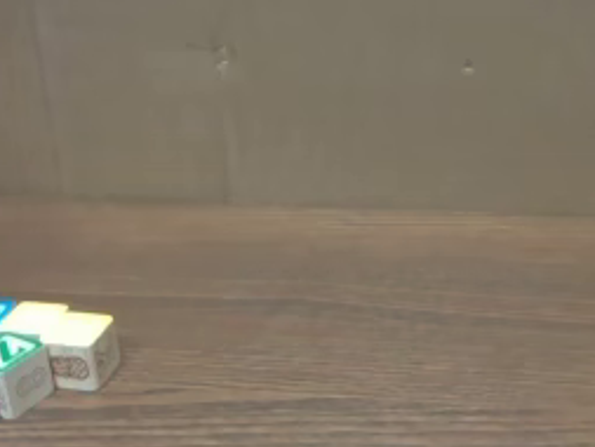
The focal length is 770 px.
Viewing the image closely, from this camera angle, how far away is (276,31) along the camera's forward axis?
1.926ft

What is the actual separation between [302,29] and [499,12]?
0.485ft

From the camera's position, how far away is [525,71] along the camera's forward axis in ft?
1.849

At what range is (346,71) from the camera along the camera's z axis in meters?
0.590

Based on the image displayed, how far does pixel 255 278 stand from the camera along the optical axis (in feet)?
1.742

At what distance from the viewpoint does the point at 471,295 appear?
0.497m

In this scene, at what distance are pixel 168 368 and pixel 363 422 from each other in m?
0.119

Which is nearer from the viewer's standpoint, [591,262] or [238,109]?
[591,262]

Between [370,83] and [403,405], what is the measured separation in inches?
11.03

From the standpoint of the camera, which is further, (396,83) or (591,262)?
(396,83)

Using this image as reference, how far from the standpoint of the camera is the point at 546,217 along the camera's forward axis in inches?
23.87

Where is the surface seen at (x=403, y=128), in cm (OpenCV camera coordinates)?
(8.5, -7.5, 60.1)

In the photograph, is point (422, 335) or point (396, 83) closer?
point (422, 335)

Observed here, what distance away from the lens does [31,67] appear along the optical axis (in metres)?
0.638

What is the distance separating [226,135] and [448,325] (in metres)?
0.260

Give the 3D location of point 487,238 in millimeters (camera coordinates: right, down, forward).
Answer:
(147, 12, 574)

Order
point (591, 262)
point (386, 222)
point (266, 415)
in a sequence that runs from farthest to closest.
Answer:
point (386, 222) → point (591, 262) → point (266, 415)

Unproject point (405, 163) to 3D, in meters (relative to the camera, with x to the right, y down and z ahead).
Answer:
(0.089, -0.048, 0.613)

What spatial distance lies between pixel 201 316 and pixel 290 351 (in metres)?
0.070

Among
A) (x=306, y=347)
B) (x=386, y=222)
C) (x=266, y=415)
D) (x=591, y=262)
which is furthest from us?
(x=386, y=222)

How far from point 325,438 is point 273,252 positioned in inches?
8.28

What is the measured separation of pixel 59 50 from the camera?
627 mm

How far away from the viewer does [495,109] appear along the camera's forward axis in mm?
580
